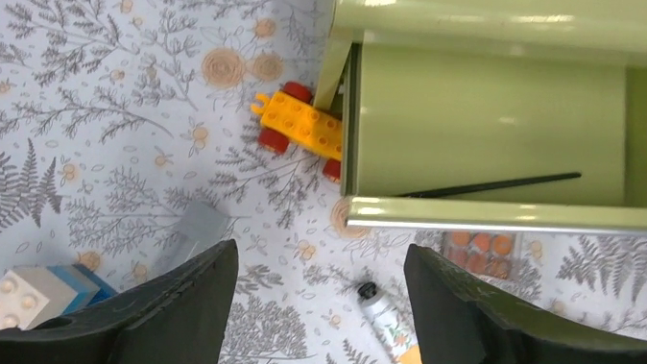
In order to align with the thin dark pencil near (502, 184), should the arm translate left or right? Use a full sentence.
From the hand's current position, the thin dark pencil near (502, 184) is to the right.
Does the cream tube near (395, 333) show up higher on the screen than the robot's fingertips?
No.
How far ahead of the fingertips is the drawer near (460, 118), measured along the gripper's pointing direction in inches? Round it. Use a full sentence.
Along the gripper's pointing direction, the drawer near (460, 118) lies ahead of the fingertips by 7 inches.
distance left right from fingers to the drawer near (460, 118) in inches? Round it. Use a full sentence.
Laterally, the drawer near (460, 118) lies away from the gripper tips by 4 inches to the right.
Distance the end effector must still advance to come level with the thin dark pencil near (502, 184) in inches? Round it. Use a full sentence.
Moving straight along its axis, the tool tip reaches the level of the thin dark pencil near (502, 184) after 5 inches.
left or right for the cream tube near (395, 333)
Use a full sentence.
Measured against the claw, the cream tube near (395, 333) lies right.
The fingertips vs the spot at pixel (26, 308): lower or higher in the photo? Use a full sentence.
In the photo, the fingertips appear higher than the spot at pixel (26, 308).
